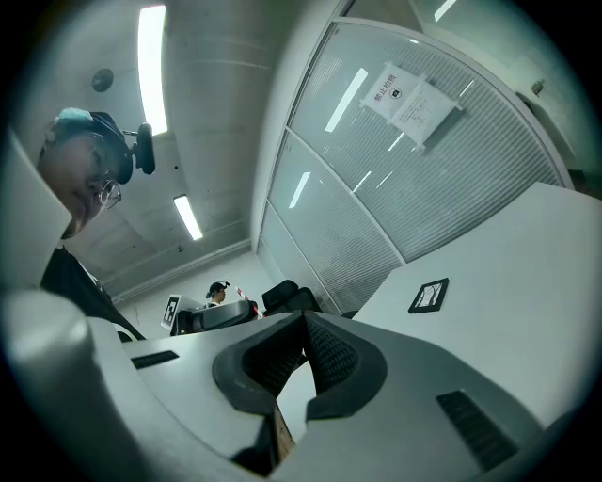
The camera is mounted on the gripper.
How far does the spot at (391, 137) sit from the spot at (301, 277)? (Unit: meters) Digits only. 2.01
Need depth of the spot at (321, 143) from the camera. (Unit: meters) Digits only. 1.04
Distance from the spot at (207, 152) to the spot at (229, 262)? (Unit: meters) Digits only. 2.67
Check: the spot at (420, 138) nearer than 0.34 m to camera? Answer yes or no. no
